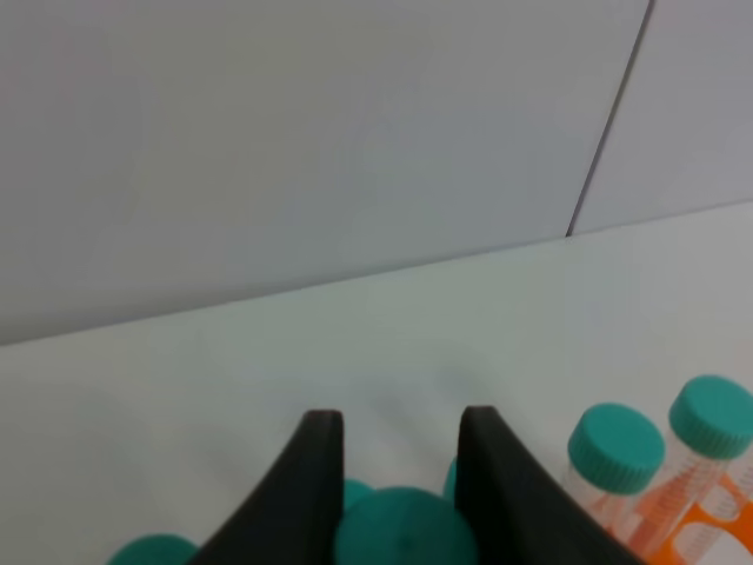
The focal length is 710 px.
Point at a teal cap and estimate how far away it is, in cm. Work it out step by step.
Location: (615, 446)
Edge pixels: (594, 485), (638, 412)
Span in the image = √((638 - 594)² + (485 - 412)²) = 85 px
Real span ≈ 2.3 cm
Distance from the camera = focal length × real span / span in the image = 710 × 2.3 / 85 = 19.2 cm
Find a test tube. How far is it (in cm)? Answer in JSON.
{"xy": [710, 432], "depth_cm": 19.7}
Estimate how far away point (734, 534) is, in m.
0.257
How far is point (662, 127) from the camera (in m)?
0.484
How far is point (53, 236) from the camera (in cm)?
33.9
